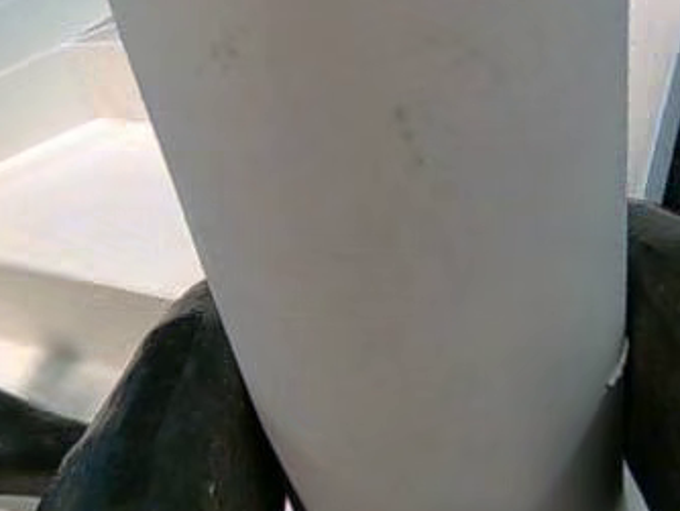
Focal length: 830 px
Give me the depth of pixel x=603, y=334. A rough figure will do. approximately 7 cm
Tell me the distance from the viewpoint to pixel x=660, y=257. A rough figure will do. approximately 7 cm
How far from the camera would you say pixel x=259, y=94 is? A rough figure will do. approximately 5 cm
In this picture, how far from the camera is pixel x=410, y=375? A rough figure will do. approximately 6 cm
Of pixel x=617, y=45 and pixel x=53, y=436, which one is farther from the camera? pixel x=53, y=436
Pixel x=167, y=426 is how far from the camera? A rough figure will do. approximately 7 cm
